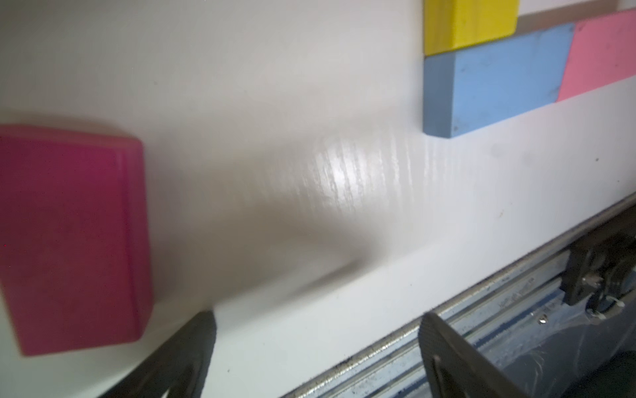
How much lateral travel brings the tool tip in line with the magenta block at column 74, row 226? Report lengths in millimetres.

61 millimetres left

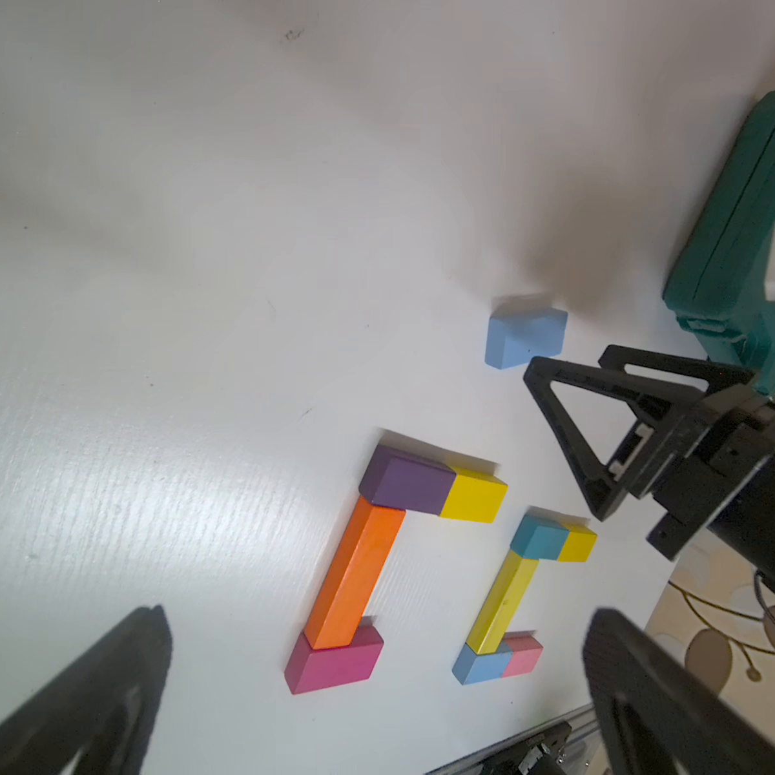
How much lateral travel brings the tool tip in line with the orange block at column 368, row 539? Report lengths in millimetres.

6 millimetres left

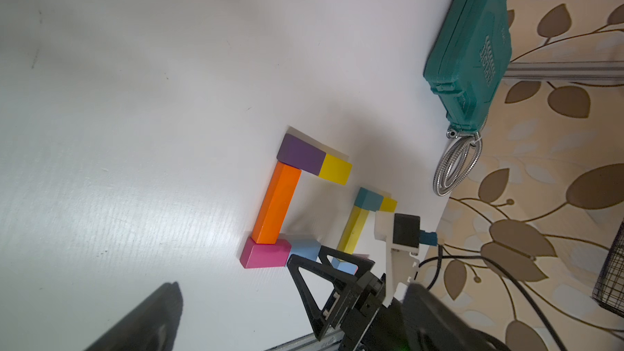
How much lateral travel brings the tool tip in line with the light blue block at column 305, row 248? Report lengths in millimetres.

19 millimetres right

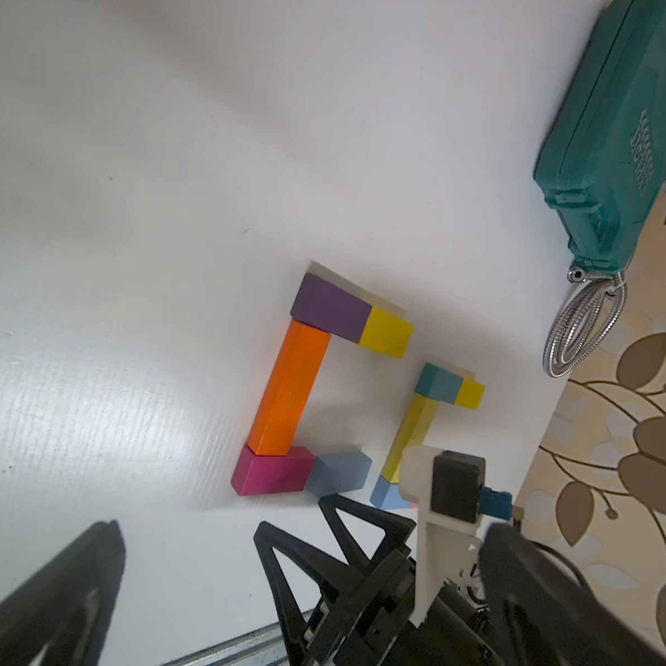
How much lateral travel brings the tool tip in line with the magenta block at column 265, row 475? Report lengths in millimetres.

26 millimetres left

